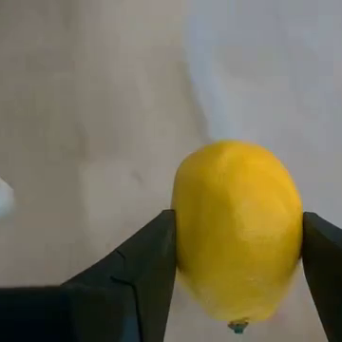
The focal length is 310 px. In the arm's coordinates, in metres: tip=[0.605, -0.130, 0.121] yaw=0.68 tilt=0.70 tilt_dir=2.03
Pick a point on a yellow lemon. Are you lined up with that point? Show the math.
Yellow lemon: pixel (238, 228)
Spot straight below the gripper: (244, 225)
Error right in the image ≈ -0.007 m
Error up in the image ≈ -0.004 m
Image right, in the arm's axes = (cos(yaw), sin(yaw)) = (cos(0.68), sin(0.68)) = (0.778, 0.629)
Image up, in the arm's axes = (-sin(yaw), cos(yaw)) = (-0.629, 0.778)
Move = error right × image right + error up × image up = -0.007 × (0.778, 0.629) + (-0.004) × (-0.629, 0.778) = (-0.003, -0.008) m
Target = tip + move = (0.605, -0.130) + (-0.003, -0.008) = (0.602, -0.138) m
Length of the move = √((-0.003)² + (-0.008)²) = 0.009 m
Lined up (within 0.02 m)? 0.009 < 0.02, so yes
